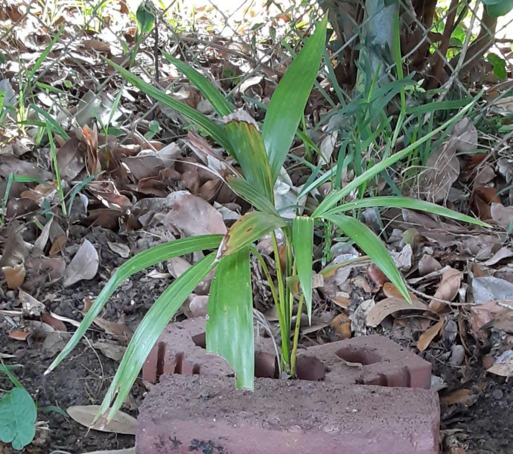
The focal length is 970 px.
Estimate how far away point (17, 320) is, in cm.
81.2
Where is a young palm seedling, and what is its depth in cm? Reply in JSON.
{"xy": [250, 228], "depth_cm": 57.0}
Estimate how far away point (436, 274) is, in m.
0.840
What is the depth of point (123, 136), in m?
1.035
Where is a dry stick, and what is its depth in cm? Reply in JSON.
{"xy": [439, 299], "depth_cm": 81.3}
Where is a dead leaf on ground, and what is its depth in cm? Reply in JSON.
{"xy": [111, 427], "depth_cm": 72.1}
